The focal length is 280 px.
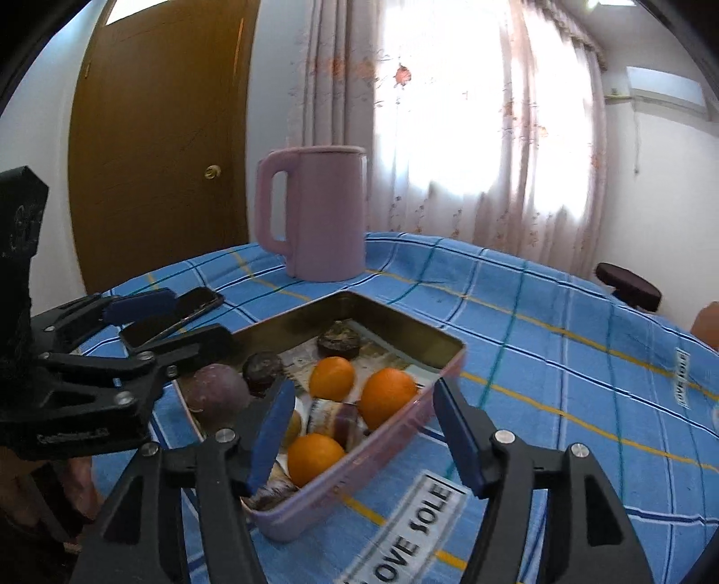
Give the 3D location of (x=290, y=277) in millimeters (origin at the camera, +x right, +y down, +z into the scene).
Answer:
(-118, -53, 442)

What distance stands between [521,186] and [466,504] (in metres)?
1.56

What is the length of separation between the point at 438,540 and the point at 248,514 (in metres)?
0.10

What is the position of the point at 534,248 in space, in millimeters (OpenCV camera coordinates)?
(1078, -380, 1455)

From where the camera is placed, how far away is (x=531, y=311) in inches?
13.22

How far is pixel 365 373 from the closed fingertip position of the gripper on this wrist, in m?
0.12

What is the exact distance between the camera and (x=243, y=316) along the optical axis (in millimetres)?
321

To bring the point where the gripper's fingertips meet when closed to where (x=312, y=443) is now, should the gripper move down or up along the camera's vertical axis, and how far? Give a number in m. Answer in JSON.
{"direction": "down", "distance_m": 0.037}

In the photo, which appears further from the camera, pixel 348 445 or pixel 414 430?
pixel 414 430

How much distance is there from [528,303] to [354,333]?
10.06 inches

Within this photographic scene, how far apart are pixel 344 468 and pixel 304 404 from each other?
0.311 feet

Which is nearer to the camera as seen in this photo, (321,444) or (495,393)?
(321,444)

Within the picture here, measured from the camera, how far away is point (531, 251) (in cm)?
145.4

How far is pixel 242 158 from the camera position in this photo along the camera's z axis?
874 mm

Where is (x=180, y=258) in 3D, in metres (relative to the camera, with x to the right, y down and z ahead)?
(-0.710, -0.200, 0.895)

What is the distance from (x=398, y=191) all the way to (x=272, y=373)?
1005 millimetres

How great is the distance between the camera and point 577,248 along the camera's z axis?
5.215 feet

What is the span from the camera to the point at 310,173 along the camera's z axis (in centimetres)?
36.5

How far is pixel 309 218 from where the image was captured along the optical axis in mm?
396

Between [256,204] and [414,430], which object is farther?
[256,204]

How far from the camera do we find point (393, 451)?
164 millimetres

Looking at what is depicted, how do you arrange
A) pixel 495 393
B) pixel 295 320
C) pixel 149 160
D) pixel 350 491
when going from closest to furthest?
1. pixel 350 491
2. pixel 495 393
3. pixel 295 320
4. pixel 149 160

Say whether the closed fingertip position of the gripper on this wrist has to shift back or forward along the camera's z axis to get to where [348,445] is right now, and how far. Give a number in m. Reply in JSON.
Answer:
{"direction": "forward", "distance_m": 0.026}

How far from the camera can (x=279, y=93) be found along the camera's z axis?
726mm

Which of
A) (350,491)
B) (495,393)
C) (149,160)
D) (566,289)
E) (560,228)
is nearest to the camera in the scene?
(350,491)

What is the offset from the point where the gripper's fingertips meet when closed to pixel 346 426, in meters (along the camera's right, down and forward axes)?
(-0.011, 0.035, 0.028)

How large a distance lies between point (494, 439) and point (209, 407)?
0.535ft
